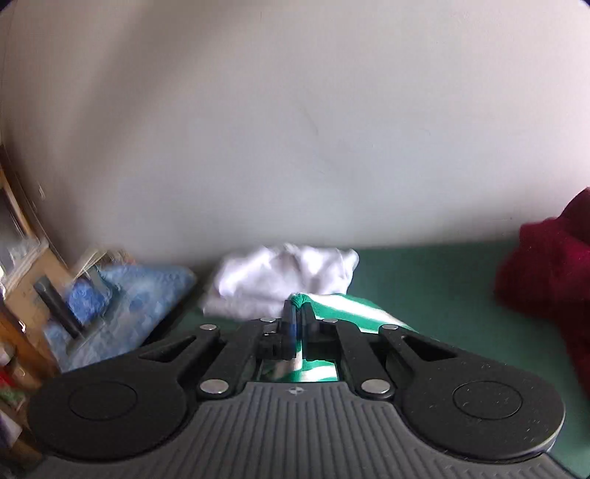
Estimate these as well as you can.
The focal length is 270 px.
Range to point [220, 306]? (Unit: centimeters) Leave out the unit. 41.2
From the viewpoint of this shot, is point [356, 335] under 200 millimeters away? Yes
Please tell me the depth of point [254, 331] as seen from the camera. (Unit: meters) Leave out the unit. 0.088
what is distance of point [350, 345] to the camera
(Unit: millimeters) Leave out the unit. 78
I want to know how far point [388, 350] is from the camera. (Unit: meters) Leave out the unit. 0.076
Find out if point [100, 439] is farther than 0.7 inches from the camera Yes
